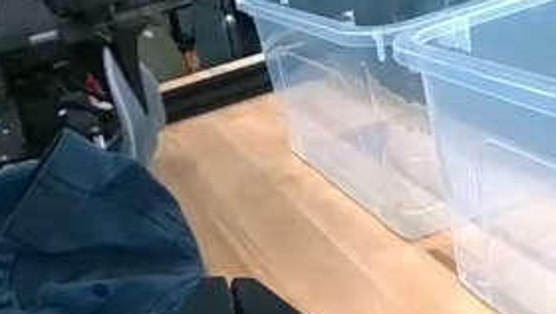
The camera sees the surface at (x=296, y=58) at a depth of 19.3 in.
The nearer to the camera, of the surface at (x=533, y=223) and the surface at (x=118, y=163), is the surface at (x=533, y=223).
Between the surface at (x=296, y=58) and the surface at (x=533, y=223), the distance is 9.1 in.
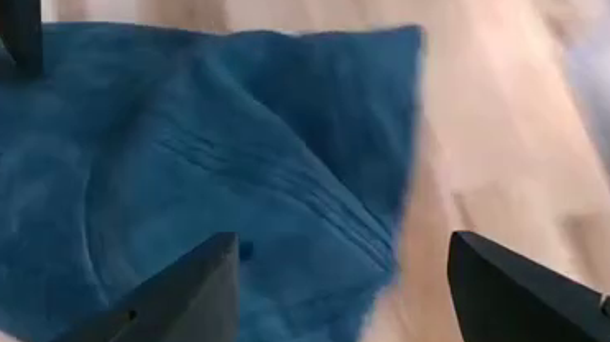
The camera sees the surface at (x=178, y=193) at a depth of 9.2 in.
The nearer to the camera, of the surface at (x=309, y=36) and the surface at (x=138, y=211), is the surface at (x=138, y=211).
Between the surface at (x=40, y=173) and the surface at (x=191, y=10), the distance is 4.5 in.
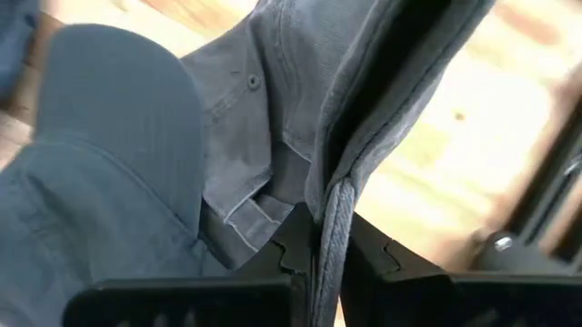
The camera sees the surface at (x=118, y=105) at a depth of 7.8 in.
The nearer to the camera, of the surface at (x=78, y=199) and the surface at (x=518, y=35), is the surface at (x=78, y=199).
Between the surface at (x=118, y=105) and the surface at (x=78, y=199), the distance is 2.6 in.
